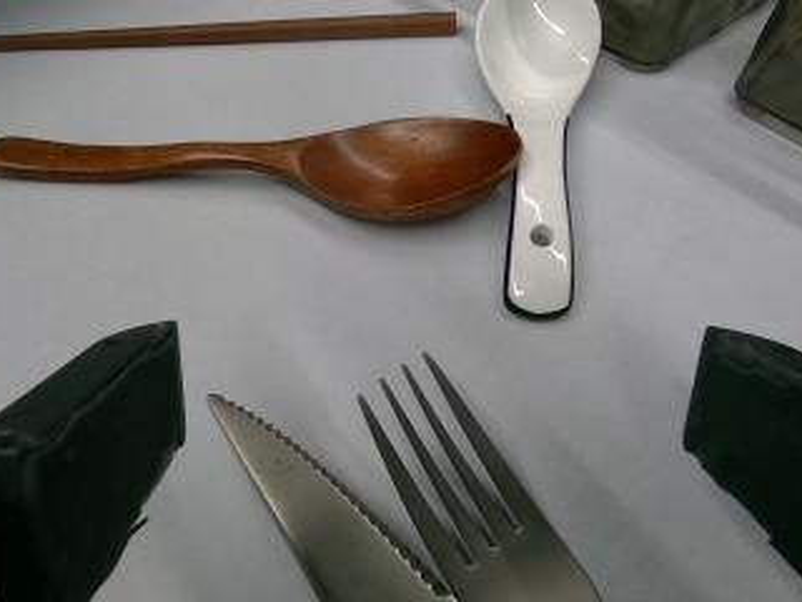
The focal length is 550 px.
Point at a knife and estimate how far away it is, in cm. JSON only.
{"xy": [317, 510], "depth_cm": 11.4}
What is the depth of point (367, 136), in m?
0.16
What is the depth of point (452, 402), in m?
0.13
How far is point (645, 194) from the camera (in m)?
0.16
